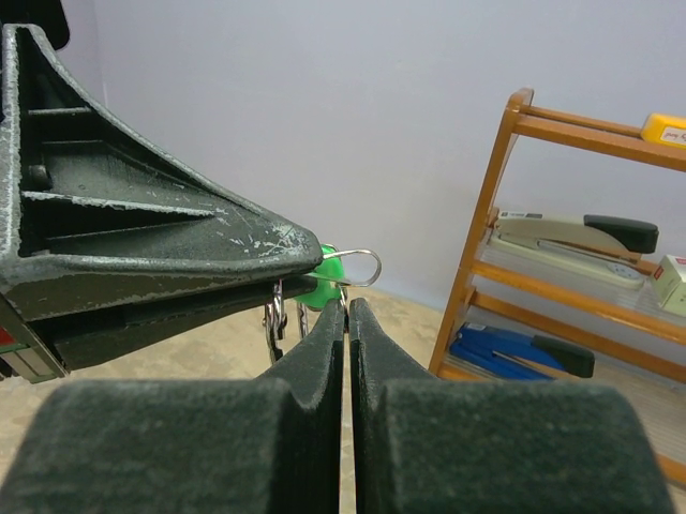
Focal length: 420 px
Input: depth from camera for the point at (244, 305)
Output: 133 millimeters.
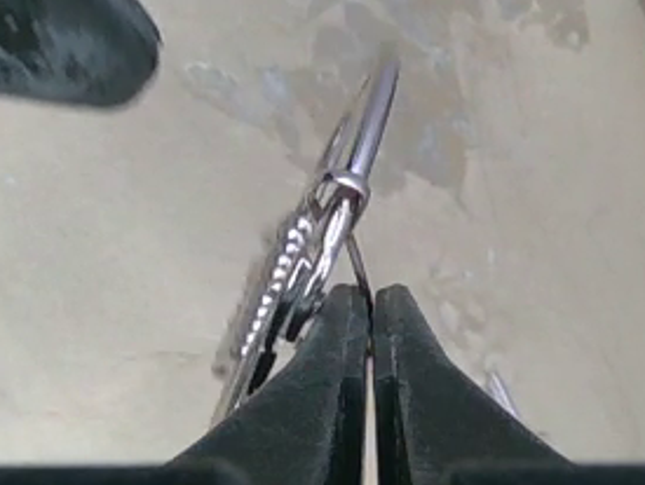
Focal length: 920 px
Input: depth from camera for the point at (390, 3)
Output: 350 millimeters.
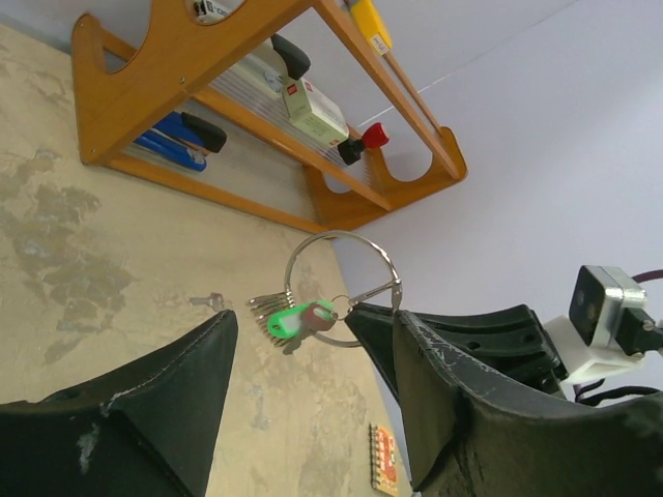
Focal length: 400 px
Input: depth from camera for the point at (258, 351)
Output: 536 millimeters.
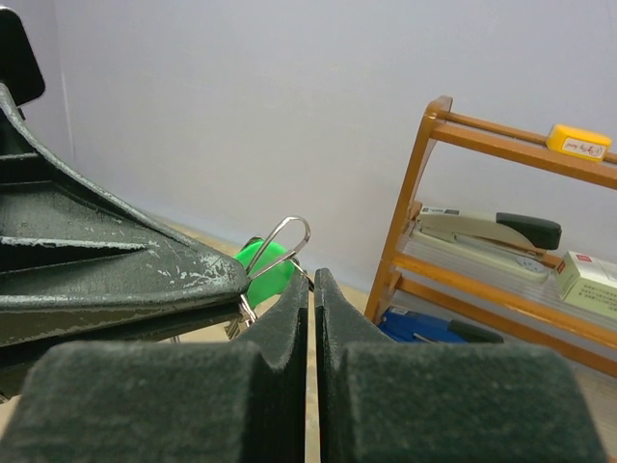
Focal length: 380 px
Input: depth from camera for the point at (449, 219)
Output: 421 millimeters.
